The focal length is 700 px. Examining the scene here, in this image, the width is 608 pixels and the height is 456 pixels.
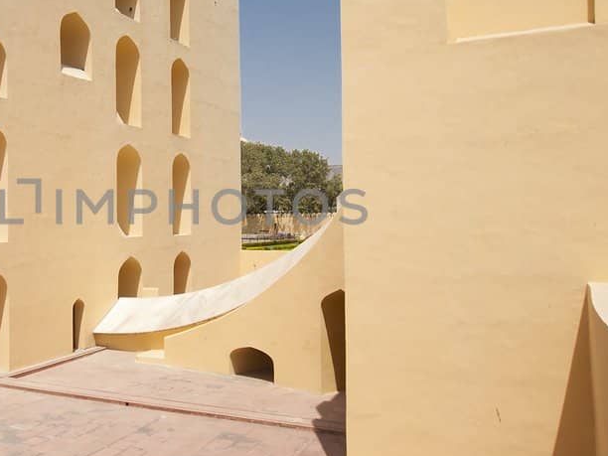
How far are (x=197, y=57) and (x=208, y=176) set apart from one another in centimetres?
325

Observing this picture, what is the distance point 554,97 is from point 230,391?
649cm

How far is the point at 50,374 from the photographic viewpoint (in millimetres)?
11530

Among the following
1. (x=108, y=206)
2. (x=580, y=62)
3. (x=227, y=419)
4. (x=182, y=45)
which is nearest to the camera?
(x=580, y=62)

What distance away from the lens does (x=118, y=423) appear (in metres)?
8.87

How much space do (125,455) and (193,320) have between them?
5065 millimetres

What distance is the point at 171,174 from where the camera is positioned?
690 inches

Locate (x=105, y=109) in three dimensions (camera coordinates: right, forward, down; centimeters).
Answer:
(-413, 1397, -246)

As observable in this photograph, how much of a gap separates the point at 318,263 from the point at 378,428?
14.1 ft

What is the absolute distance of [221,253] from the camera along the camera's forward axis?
799 inches

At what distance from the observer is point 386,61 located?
6640 mm

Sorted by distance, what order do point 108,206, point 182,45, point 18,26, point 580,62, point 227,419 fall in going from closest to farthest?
point 580,62 < point 227,419 < point 18,26 < point 108,206 < point 182,45

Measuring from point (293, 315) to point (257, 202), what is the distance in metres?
33.4

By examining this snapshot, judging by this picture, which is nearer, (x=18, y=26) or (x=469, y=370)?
(x=469, y=370)

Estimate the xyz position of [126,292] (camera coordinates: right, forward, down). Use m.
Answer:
(-4.22, 16.12, 1.53)

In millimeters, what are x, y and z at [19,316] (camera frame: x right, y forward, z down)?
(-5004, 11605, 1576)

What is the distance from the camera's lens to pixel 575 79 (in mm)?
6257

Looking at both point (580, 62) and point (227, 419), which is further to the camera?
point (227, 419)

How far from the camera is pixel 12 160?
11301 millimetres

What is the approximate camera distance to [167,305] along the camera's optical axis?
1396cm

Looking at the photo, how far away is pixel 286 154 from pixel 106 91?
33415 millimetres

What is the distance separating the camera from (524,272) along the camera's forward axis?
21.0 ft
